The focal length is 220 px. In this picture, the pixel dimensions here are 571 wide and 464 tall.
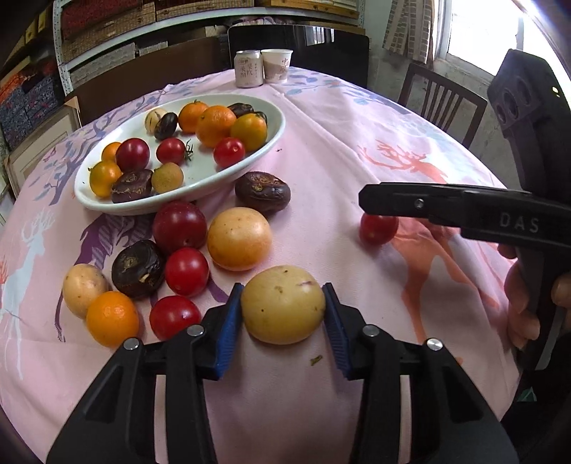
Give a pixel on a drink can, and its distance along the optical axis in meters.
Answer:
(249, 69), 0.375 meters

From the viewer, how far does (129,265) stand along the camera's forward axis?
0.395 ft

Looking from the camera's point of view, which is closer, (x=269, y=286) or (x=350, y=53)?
(x=269, y=286)

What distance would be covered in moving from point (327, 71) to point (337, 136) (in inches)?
49.53

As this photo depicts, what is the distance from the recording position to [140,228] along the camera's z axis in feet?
0.531

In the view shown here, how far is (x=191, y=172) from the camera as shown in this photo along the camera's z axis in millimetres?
197

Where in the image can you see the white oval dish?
(200, 178)

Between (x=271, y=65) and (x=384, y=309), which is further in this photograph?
(x=271, y=65)

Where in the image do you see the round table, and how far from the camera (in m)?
(356, 118), 0.279 m

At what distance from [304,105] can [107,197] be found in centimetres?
31.9

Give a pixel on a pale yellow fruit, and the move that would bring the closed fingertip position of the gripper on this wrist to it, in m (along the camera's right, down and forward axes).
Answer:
(283, 303), offset (0.001, -0.005, -0.037)

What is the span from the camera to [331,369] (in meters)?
0.101

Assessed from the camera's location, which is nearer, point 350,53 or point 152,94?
point 152,94

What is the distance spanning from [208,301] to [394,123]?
1.187 ft

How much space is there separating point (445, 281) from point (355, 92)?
40.4 cm

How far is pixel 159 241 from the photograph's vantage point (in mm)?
128

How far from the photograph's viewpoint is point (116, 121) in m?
0.351

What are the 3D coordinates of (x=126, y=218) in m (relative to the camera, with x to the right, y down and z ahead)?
(-0.148, -0.016, 0.170)

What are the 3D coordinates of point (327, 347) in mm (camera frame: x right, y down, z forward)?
(25, 62, 109)

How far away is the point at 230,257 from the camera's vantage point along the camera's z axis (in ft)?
0.414

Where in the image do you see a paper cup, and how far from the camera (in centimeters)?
[277, 64], 38.5 centimeters

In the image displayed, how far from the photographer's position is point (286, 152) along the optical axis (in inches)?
9.11
